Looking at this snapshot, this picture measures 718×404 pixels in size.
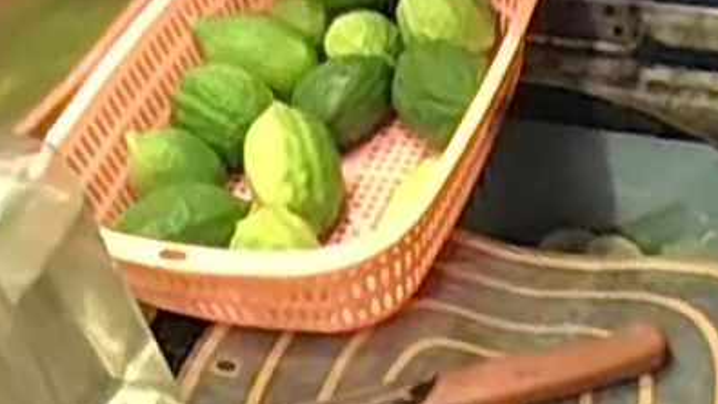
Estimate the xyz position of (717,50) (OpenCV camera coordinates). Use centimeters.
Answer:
(19.9, -8.5, 78.4)

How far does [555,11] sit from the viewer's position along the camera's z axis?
31.79 inches

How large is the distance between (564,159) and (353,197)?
6.37 inches

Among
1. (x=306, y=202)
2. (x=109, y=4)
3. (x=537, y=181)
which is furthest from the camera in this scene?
(x=537, y=181)

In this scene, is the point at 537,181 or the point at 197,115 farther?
the point at 537,181

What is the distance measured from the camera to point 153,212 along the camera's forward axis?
27.37 inches

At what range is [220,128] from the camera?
0.747 m

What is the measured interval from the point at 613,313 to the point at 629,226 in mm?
217

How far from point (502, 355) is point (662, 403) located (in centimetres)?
7.7

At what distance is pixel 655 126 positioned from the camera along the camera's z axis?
2.571ft

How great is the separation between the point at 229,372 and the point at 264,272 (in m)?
0.079

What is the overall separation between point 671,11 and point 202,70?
0.257 m

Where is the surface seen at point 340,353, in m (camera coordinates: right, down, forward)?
(-0.008, 0.071, 0.665)

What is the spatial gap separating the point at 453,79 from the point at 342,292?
0.139m

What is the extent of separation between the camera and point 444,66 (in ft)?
2.380

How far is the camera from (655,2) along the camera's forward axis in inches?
30.73

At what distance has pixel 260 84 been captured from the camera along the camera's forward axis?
2.462 feet

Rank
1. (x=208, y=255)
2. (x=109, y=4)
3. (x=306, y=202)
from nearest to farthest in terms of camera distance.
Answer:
1. (x=208, y=255)
2. (x=306, y=202)
3. (x=109, y=4)

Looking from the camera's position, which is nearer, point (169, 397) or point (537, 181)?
point (169, 397)

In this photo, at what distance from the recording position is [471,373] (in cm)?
63.0

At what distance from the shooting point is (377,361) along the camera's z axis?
2.169ft

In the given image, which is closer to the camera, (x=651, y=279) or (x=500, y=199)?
(x=651, y=279)

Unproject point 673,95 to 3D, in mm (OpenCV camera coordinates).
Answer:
(173, -59, 775)
